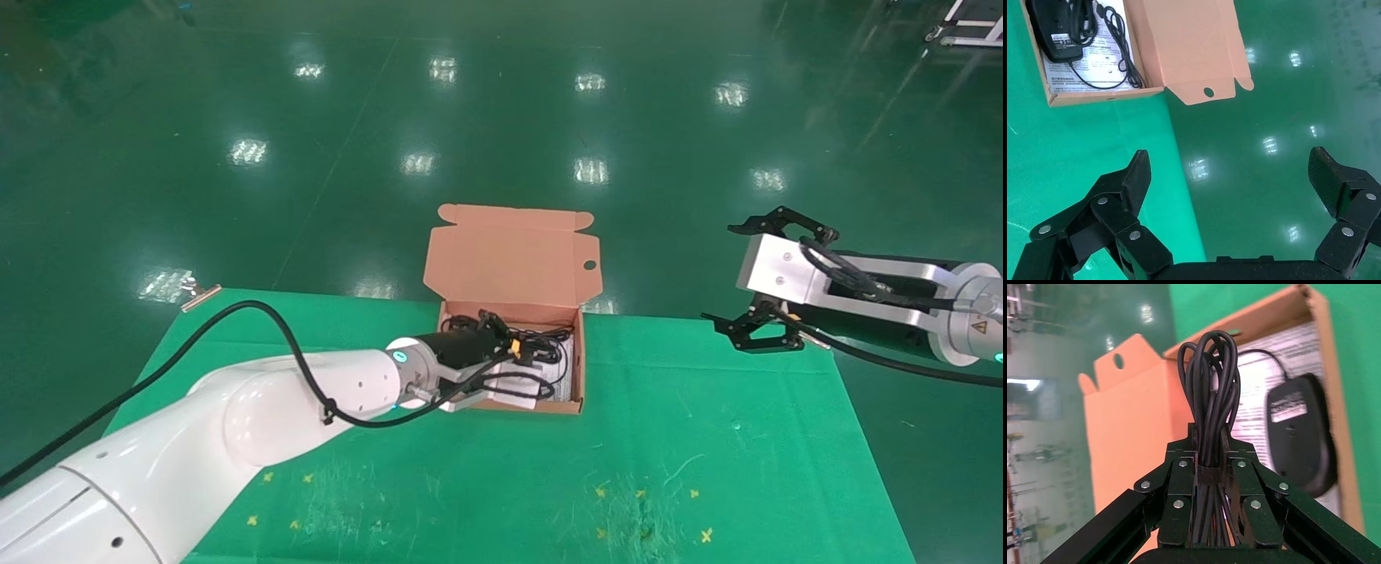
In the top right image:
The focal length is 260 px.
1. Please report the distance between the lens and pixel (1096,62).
About 44.6 cm from the camera.
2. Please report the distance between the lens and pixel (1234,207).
About 62.4 cm from the camera.
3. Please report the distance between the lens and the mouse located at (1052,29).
About 40.2 cm from the camera.
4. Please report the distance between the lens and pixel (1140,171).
About 13.1 cm from the camera.
